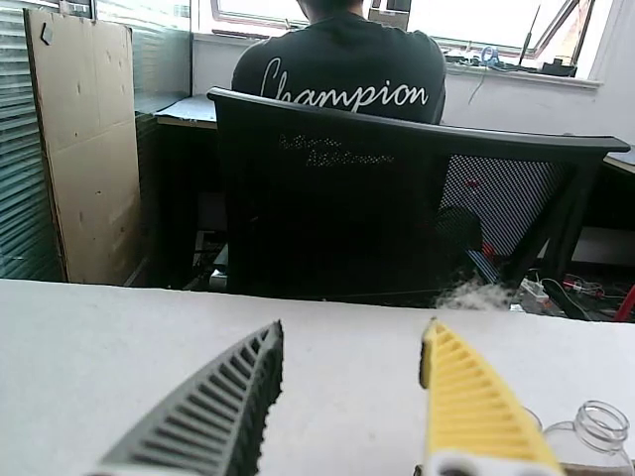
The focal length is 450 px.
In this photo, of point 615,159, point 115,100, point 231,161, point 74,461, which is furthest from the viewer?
point 615,159

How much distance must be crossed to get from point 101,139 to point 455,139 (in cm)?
89.7

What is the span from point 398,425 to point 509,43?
7.190 feet

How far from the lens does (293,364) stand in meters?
0.368

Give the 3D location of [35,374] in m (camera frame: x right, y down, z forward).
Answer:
(-0.209, 0.100, 0.330)

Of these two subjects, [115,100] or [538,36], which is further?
[538,36]

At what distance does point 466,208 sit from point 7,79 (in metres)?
0.777

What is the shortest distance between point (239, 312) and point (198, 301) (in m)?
0.044

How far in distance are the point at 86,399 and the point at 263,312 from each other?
0.541 ft

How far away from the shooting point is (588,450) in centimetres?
19.6

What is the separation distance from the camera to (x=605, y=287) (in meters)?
2.179

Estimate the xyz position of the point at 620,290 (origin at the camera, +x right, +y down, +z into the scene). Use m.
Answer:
(1.460, 0.247, 2.166)

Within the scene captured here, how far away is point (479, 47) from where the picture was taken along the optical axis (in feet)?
6.785

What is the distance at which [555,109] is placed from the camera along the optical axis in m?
1.990

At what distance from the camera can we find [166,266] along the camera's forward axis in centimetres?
161.9

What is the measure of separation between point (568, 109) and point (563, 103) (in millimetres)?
38

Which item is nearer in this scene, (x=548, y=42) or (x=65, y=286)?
(x=65, y=286)

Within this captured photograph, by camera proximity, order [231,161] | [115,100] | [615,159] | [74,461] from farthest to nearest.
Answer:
1. [615,159]
2. [115,100]
3. [231,161]
4. [74,461]

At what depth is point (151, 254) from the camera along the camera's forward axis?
4.790ft

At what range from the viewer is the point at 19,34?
2.516ft

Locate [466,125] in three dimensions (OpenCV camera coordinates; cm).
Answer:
(65.5, -50.1, 197.9)

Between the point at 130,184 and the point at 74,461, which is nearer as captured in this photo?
the point at 74,461

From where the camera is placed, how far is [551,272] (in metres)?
2.104
